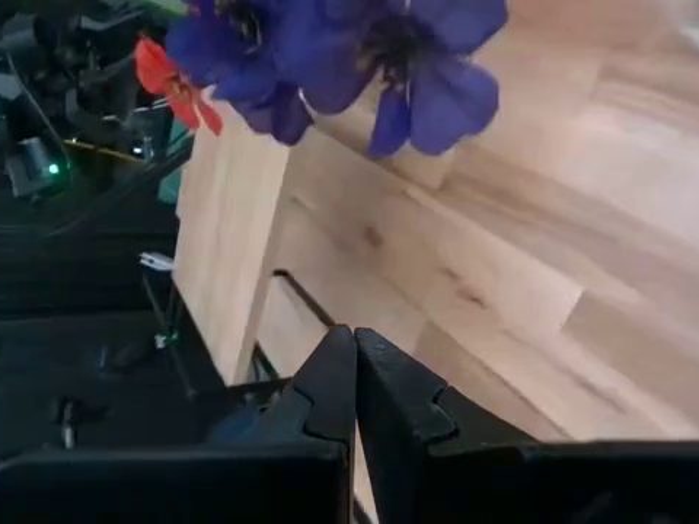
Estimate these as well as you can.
> For this image, is pixel (689, 357) less than 10 cm away from the camera?
Nope
> Which has the larger distance to the camera, pixel (360, 176) or pixel (392, 401)?
Looks like pixel (360, 176).
> Which is closest to the camera between pixel (139, 405) and pixel (501, 192)?
Closer: pixel (501, 192)
> Pixel (104, 278) is how far from the camera? Use centimetres.
Close to 259.3 cm.
